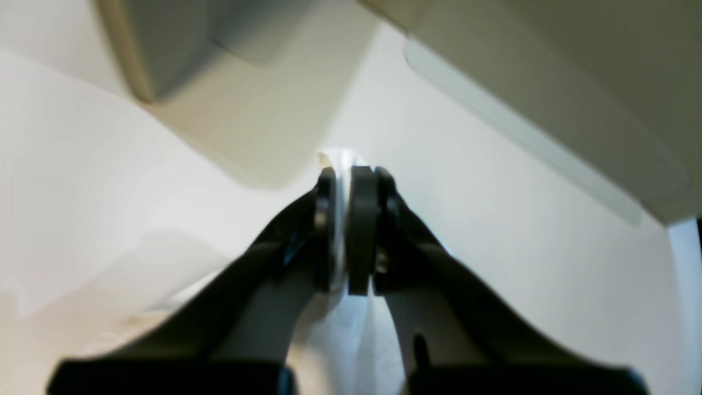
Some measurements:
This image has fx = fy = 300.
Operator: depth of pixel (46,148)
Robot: 9.4 in
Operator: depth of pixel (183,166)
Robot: 10.8 in
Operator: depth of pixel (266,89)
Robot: 13.3 in
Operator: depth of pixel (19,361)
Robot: 7.5 in
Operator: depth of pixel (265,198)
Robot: 11.6 in
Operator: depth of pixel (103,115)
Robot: 10.4 in
